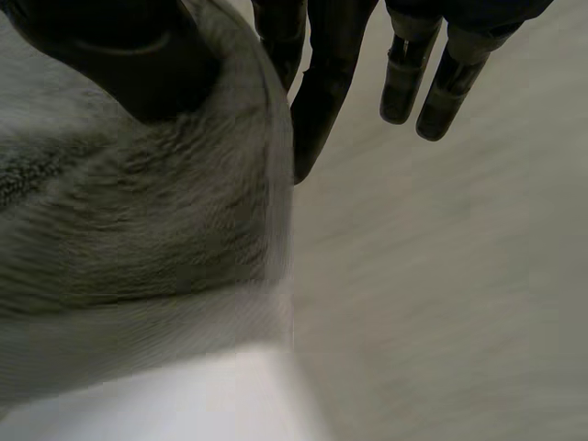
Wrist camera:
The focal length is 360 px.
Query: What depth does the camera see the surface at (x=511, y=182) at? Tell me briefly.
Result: Roughly 52.4cm from the viewpoint.
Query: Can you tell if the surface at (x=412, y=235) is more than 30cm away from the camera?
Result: Yes
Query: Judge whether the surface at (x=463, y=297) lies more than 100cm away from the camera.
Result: No
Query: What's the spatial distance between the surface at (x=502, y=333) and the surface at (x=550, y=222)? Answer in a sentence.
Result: I get 17.1cm.
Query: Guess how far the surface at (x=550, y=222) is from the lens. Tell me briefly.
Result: Close to 50.0cm.
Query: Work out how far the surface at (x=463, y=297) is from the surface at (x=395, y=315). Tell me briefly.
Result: About 10.5cm.
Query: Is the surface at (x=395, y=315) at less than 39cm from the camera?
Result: No
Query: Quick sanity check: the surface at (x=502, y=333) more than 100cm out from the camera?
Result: No
